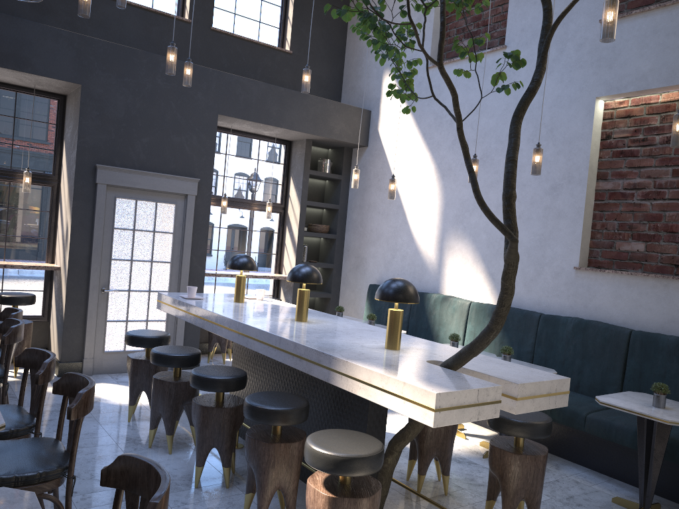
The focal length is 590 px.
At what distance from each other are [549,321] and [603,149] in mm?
1705

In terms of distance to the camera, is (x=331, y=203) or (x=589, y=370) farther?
(x=331, y=203)

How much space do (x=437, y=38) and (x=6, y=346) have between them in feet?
19.1

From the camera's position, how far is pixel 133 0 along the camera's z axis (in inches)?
281

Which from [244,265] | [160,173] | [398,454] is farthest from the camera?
[160,173]

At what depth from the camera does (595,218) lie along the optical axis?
18.3 ft

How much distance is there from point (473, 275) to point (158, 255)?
352 centimetres

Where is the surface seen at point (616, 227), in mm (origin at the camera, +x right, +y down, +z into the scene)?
(2541, -298, 5397)

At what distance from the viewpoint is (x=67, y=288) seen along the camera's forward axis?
605 centimetres

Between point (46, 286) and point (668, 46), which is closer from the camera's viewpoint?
point (668, 46)

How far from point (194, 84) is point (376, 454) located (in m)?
5.28

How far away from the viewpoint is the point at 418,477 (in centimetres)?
394

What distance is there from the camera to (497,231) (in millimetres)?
6304

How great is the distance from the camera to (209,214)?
22.6ft

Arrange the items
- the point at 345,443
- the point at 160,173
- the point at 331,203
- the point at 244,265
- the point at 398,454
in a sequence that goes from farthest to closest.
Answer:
the point at 331,203 → the point at 160,173 → the point at 244,265 → the point at 398,454 → the point at 345,443

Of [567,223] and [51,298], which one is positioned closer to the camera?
[567,223]

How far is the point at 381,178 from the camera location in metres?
7.92

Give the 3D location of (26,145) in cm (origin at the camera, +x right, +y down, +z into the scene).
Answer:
(-341, -125, 640)

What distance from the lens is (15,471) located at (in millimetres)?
2596

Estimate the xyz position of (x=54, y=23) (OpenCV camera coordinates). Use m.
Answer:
(-3.13, -2.60, 6.46)

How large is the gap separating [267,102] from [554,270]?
390 cm

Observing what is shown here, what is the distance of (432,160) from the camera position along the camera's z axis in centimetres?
715

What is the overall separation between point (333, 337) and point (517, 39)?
4.27 meters
